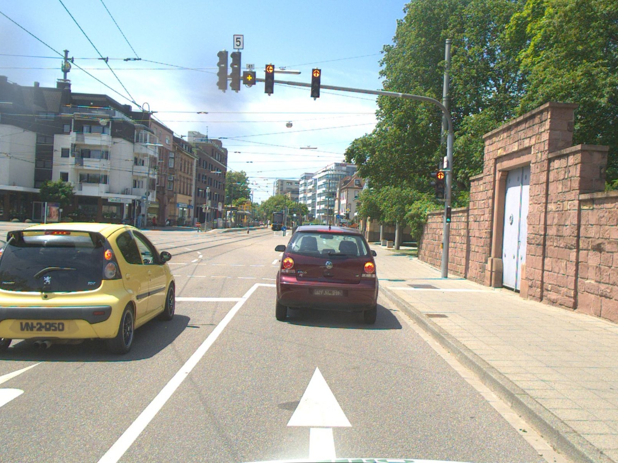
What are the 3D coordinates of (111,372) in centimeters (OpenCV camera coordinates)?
(-198, 135, 634)

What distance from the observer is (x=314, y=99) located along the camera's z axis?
61.5ft

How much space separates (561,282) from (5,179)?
6935cm

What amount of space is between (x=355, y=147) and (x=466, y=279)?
15532 mm

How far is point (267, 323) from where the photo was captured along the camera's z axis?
9.28 metres

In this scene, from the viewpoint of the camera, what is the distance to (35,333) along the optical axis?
6894mm

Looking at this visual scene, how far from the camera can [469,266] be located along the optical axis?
18.6 m

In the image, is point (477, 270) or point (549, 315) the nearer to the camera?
point (549, 315)

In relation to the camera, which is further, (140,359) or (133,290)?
(133,290)

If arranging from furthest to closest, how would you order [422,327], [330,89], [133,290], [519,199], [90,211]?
1. [90,211]
2. [330,89]
3. [519,199]
4. [422,327]
5. [133,290]

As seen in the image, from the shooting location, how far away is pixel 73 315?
22.4 ft

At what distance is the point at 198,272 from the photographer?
17.9 metres

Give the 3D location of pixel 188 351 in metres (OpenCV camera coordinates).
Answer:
(-1.40, 1.33, 7.33)

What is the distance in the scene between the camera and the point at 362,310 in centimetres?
973

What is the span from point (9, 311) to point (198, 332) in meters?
2.41

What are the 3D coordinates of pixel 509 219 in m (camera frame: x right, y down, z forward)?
(5.11, -0.29, 15.73)

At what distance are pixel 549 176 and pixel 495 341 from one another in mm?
5862

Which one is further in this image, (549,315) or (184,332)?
(549,315)

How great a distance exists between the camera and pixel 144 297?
7714 mm

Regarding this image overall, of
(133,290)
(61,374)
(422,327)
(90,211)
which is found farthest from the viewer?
(90,211)

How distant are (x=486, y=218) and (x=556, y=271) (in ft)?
16.1

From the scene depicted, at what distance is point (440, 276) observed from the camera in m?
19.1

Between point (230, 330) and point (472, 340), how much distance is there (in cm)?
331
